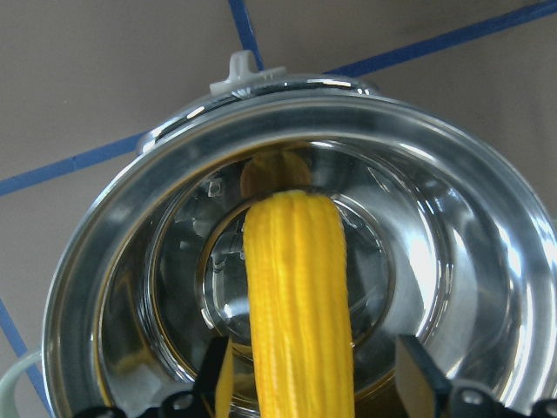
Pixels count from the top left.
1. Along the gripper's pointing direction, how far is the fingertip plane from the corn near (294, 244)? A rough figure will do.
About 5 centimeters, forward only.
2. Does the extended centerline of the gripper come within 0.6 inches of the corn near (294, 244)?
No
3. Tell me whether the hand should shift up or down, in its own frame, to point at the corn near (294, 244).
You'd move up.
